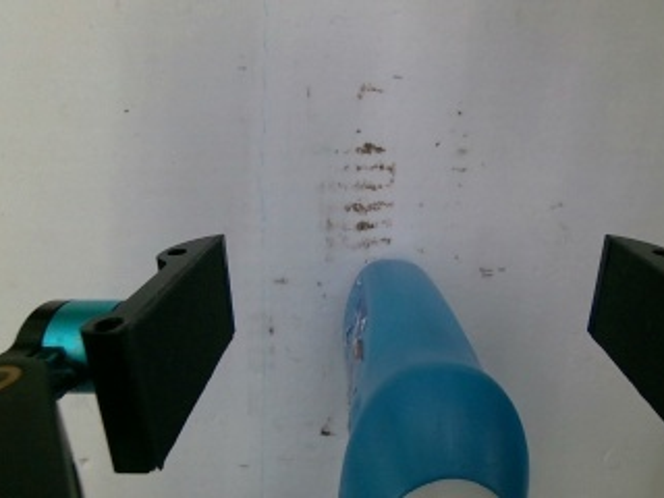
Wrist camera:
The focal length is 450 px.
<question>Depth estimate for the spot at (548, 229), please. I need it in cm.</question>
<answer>~26.5 cm.</answer>
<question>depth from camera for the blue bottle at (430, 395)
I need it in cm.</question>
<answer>~11.6 cm.</answer>
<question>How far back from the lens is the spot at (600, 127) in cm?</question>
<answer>~25.3 cm.</answer>
